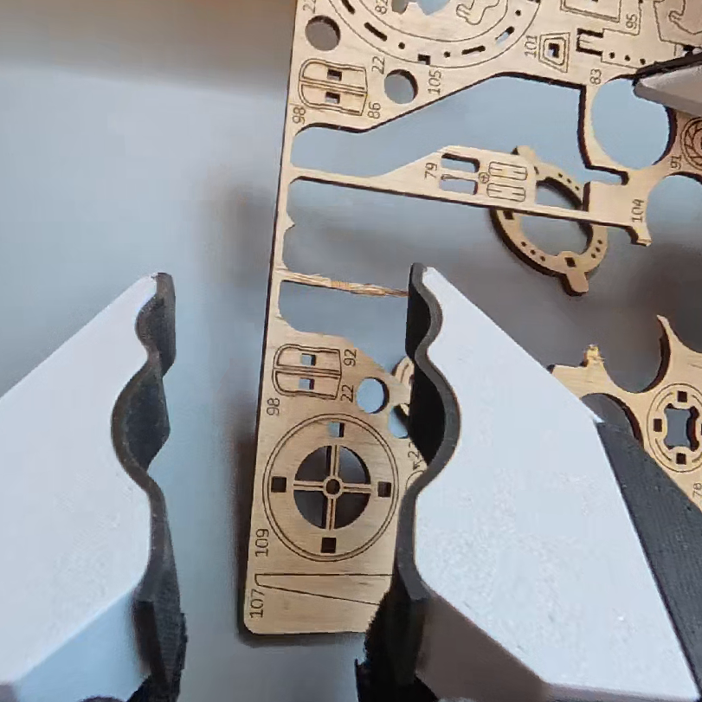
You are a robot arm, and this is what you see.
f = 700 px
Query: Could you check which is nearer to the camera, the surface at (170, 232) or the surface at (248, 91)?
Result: the surface at (170, 232)
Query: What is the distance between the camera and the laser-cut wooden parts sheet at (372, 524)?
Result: 149 mm
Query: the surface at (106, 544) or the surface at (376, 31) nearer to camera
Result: the surface at (106, 544)
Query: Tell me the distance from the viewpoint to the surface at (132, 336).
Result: 108 mm
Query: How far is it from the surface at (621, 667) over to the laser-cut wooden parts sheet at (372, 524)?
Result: 85 mm
